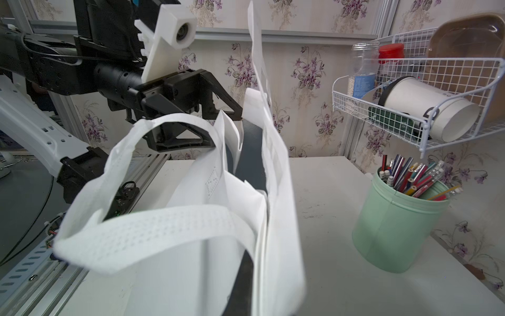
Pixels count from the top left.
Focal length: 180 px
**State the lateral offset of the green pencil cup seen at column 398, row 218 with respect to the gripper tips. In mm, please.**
right: 232 mm

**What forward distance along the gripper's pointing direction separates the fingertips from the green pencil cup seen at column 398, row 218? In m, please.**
0.153 m

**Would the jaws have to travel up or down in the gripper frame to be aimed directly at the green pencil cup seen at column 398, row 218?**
down

